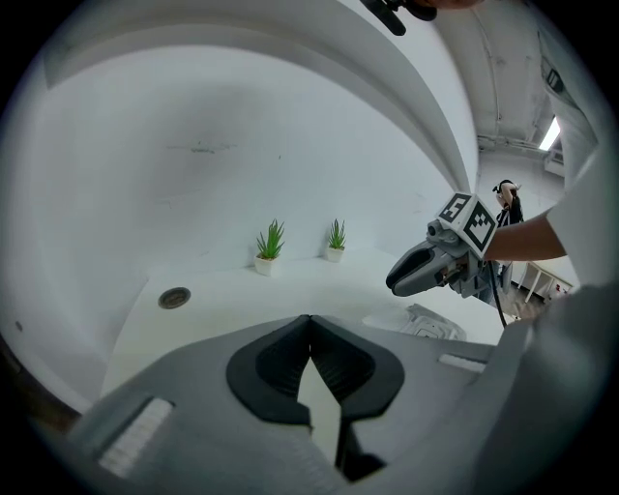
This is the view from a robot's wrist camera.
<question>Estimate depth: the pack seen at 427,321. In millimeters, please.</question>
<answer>182 millimeters.</answer>
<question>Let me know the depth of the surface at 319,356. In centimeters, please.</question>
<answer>9.0 centimeters.</answer>
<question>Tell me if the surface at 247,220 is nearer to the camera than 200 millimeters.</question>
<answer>No.</answer>
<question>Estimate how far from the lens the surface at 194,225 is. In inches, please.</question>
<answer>11.0 inches.</answer>
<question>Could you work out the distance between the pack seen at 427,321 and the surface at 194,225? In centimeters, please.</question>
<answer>48.9 centimeters.</answer>
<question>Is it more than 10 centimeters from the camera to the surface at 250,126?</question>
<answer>Yes.</answer>
